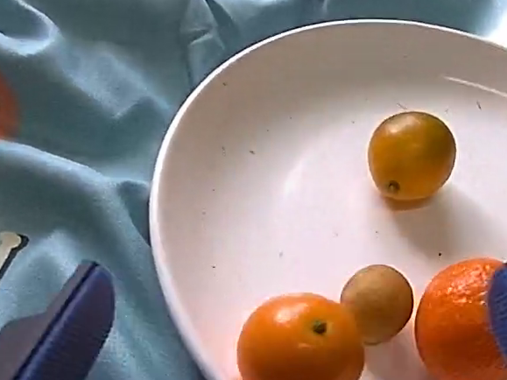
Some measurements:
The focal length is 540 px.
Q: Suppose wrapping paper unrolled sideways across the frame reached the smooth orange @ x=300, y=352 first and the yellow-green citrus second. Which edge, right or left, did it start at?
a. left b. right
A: a.
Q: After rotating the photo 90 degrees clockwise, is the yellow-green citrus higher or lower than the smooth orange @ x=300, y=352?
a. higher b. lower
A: b.
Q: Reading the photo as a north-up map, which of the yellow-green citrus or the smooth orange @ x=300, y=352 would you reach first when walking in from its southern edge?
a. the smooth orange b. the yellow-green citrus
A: a.
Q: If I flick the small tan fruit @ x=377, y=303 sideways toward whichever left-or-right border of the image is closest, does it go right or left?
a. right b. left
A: a.
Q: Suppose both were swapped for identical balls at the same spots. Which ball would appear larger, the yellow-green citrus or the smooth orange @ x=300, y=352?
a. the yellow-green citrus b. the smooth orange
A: b.
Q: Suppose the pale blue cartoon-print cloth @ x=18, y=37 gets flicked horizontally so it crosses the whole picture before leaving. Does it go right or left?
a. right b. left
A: a.
